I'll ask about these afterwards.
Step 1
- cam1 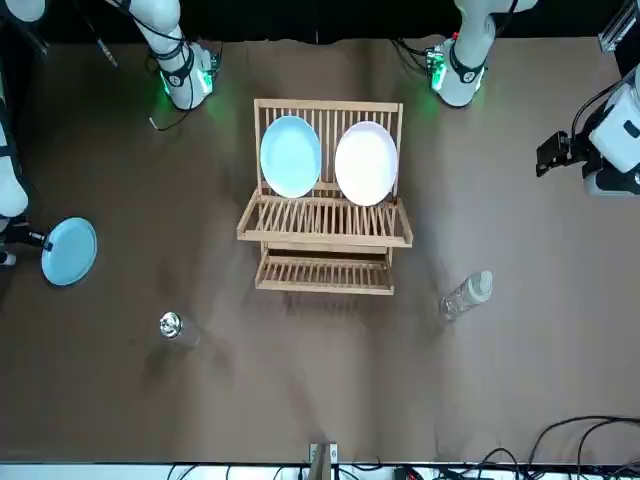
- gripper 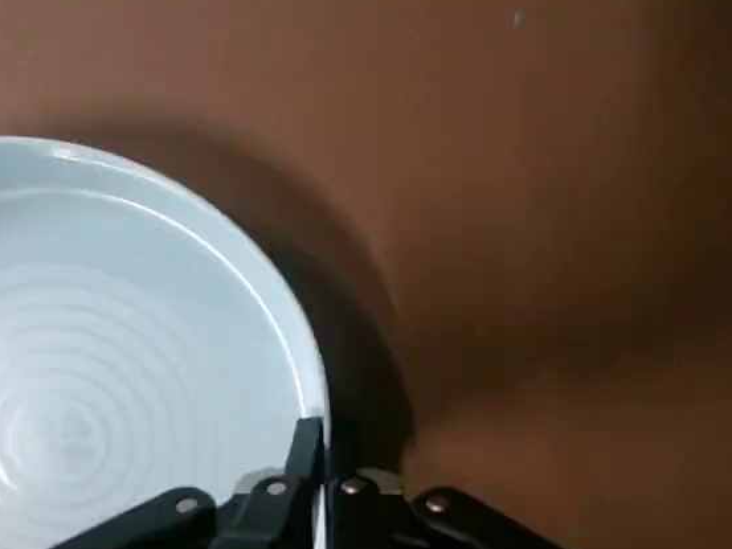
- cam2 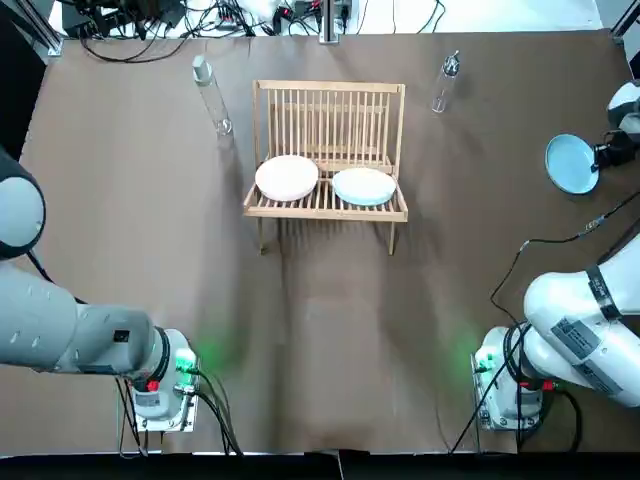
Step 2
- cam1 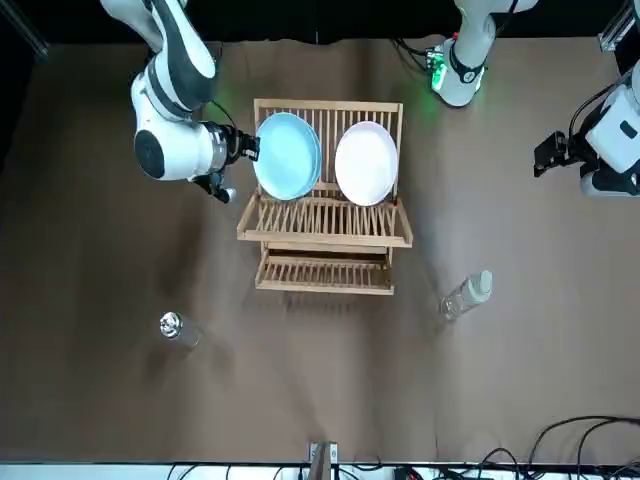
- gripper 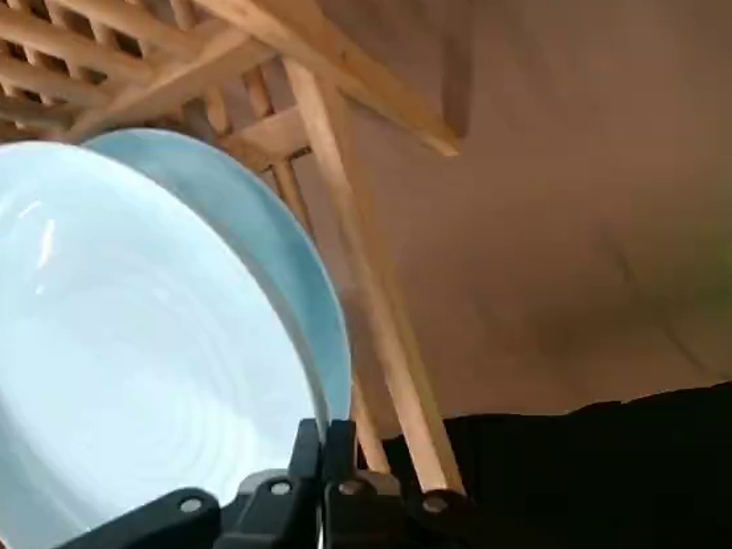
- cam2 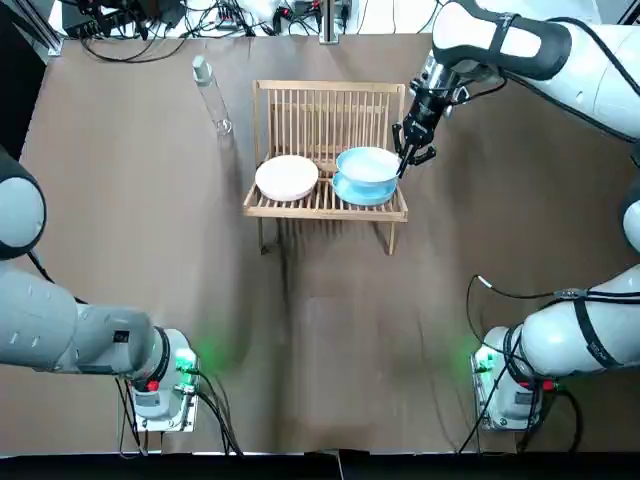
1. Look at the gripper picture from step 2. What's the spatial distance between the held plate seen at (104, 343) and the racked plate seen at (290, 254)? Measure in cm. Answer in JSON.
{"estimate_cm": 7.3}
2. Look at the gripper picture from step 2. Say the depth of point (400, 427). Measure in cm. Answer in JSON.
{"estimate_cm": 20.4}
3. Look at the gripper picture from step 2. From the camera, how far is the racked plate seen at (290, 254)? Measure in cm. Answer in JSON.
{"estimate_cm": 18.9}
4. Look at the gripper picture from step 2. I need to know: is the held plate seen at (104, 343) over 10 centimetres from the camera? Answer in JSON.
{"estimate": true}
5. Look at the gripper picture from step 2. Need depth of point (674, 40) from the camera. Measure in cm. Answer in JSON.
{"estimate_cm": 30.4}
